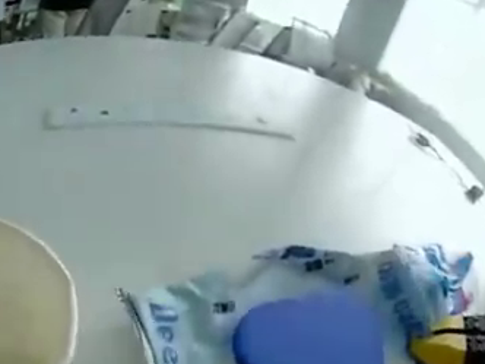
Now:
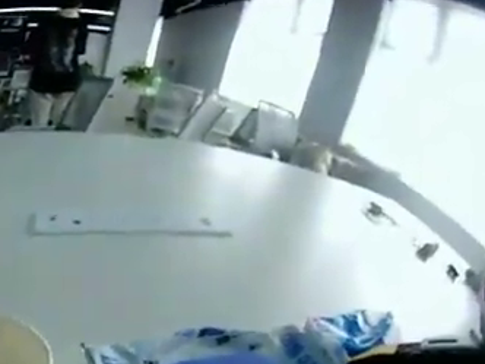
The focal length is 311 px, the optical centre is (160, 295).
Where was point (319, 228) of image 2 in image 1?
[378, 148]
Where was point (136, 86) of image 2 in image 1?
[157, 2]
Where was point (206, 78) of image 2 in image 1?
out of view
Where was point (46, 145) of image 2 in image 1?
[61, 49]
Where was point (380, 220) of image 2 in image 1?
[428, 151]
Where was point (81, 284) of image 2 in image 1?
[112, 187]
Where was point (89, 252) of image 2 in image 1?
[122, 148]
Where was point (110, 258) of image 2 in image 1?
[150, 155]
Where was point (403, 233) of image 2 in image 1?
[449, 169]
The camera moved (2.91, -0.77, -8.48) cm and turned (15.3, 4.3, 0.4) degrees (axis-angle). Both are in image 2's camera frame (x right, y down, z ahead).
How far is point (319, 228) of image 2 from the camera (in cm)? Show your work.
Match in image 1: (378, 148)
Lens distortion: too large to triangulate
Depth ~ 59.4 cm
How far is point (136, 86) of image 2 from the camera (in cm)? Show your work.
Match in image 1: (157, 2)
Lens distortion: too large to triangulate
Depth ~ 280.8 cm
